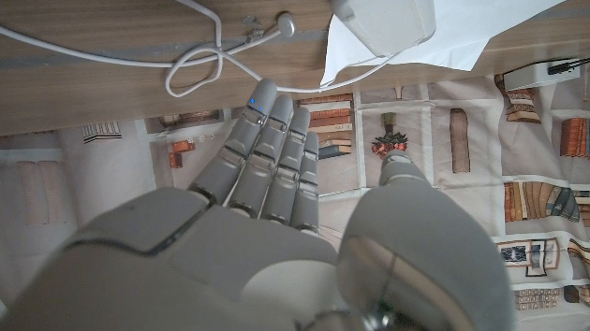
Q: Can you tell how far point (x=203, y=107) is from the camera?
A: approximately 447 mm
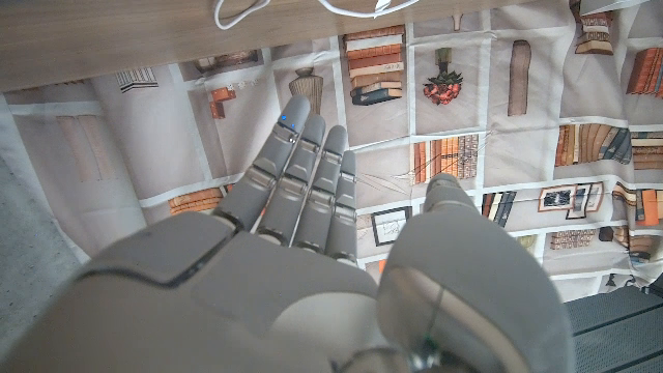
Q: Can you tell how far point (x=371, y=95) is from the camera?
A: approximately 539 mm
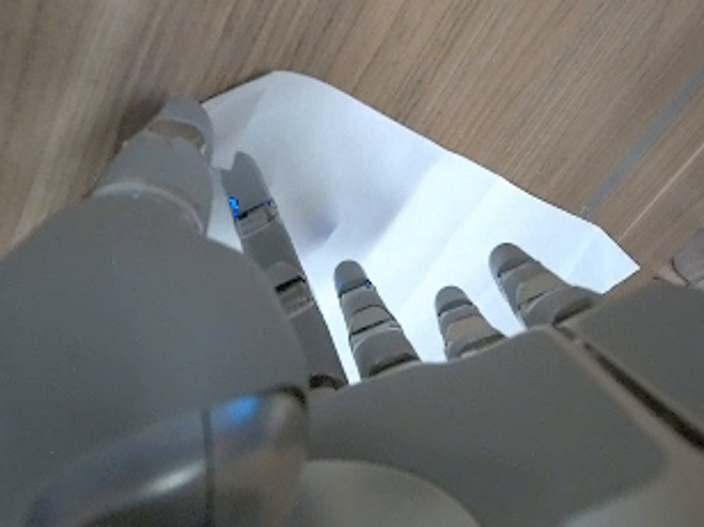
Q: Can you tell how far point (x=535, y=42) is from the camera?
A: approximately 242 mm
